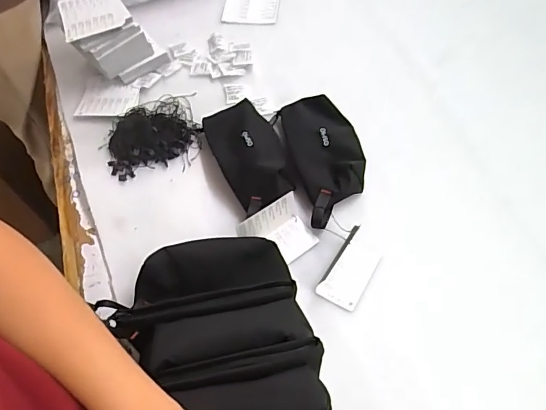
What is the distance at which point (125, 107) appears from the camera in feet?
2.386

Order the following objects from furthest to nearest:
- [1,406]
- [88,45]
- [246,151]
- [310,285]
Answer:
1. [88,45]
2. [246,151]
3. [310,285]
4. [1,406]

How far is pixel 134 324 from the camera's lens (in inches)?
17.84

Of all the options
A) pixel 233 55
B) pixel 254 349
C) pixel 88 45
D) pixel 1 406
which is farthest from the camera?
pixel 233 55

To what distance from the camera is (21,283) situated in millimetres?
323

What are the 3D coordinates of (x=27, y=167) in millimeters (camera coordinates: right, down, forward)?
(-701, -107, 1261)

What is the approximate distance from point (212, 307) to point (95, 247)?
0.229 m

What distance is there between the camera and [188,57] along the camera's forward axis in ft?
2.640

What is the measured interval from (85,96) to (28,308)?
520mm

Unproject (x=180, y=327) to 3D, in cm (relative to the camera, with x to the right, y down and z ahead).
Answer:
(-9.6, 12.6, 44.8)

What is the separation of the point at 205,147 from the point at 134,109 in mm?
138

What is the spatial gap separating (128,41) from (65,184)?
261 mm

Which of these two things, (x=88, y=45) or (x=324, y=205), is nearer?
(x=324, y=205)

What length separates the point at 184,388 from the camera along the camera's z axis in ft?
1.361

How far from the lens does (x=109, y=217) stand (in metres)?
0.619

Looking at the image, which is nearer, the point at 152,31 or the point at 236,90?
the point at 236,90

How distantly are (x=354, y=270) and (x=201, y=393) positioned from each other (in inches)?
10.17

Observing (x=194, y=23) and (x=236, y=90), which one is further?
(x=194, y=23)

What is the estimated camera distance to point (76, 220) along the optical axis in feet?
2.056

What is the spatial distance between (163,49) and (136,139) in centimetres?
21.5

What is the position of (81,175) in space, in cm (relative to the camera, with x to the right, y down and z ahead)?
(-28.9, -4.4, 66.9)

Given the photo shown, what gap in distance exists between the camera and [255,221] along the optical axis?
1.898ft

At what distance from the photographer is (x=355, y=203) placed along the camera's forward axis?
0.630 meters
